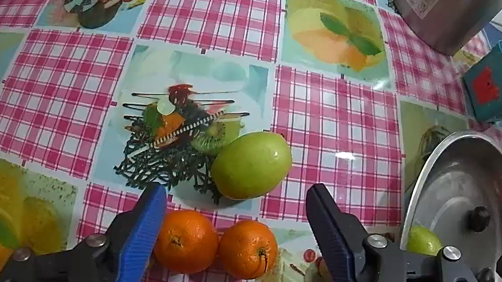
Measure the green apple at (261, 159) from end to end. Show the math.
Physical size ≈ 5.1 cm
Edges: (215, 185), (288, 145)
Apparent size = sqrt((288 - 215)^2 + (185 - 145)^2) = 83 px
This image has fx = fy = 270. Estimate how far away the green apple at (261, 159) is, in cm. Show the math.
Depth = focal length * physical size / apparent size = 270 * 5.1 / 83 = 16.6 cm
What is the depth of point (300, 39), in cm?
23.9
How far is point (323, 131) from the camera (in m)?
0.207
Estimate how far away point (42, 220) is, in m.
0.154
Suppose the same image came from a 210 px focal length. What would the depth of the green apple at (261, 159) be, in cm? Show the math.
Depth = focal length * physical size / apparent size = 210 * 5.1 / 83 = 12.9 cm
